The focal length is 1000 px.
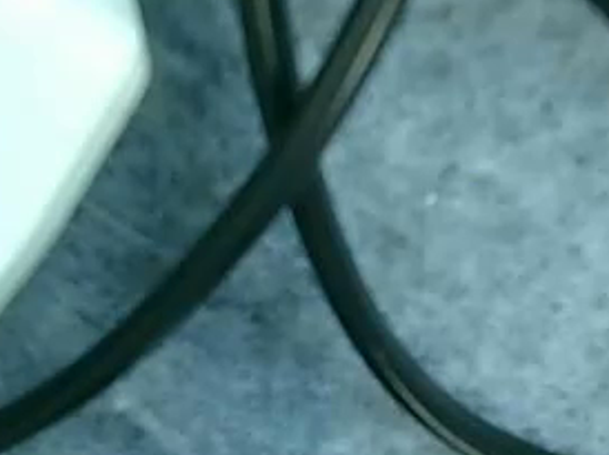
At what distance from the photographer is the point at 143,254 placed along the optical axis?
12.5 cm

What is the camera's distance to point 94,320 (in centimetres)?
12.9

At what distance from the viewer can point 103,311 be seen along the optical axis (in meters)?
0.128

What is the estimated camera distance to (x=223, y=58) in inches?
4.58
